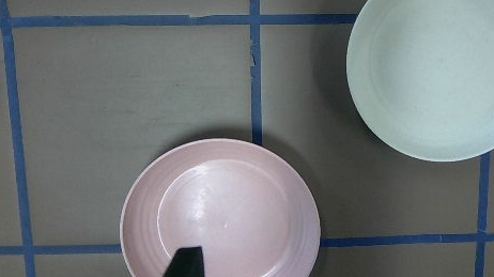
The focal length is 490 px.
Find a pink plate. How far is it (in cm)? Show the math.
Pixel: (224, 196)
Endpoints: (133, 186), (309, 271)
Size in pixels = sqrt((309 - 133)**2 + (271 - 186)**2) = 195 px
Actual size ~ 20.7 cm
Depth = focal length * actual size / size in pixels = 490 * 20.7 / 195 = 52.0 cm
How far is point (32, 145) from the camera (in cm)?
51.2
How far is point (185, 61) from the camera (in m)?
0.504
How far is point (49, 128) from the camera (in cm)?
50.9
